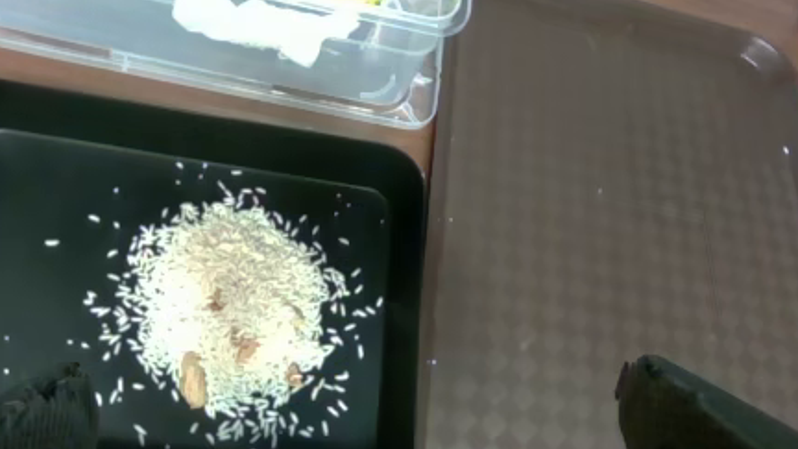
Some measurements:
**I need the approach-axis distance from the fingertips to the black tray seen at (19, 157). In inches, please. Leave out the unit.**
9.5

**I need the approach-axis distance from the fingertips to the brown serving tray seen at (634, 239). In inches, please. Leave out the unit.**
10.7

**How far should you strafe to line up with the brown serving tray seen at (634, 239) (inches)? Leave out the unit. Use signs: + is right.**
+7.4

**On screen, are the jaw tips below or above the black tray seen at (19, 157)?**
below

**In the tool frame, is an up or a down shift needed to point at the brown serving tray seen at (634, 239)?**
down

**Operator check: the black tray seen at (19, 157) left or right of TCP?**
left

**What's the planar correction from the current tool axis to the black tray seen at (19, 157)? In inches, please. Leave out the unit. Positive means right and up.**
(-7.6, -2.7)

